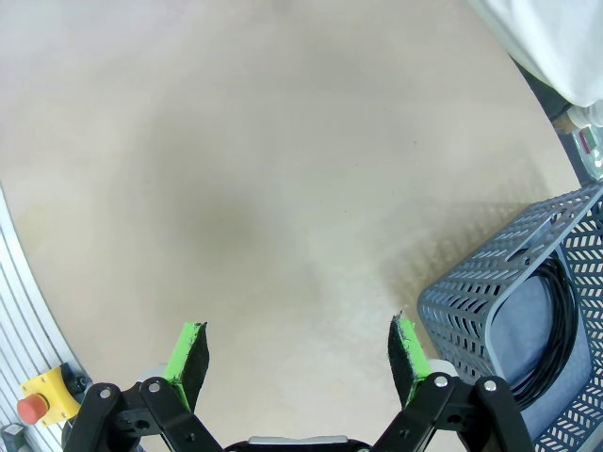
1. Quick one: depth of the spot at x=178, y=145? Use centimeters. Leave out the unit.
28.8
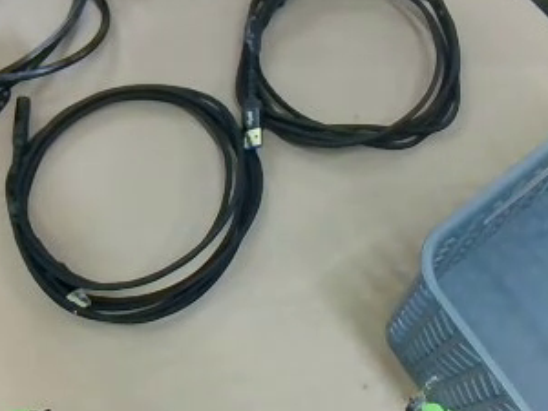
2. Quick one: depth of the spot at x=39, y=44? Use centimeters. Leave out the unit.
47.1
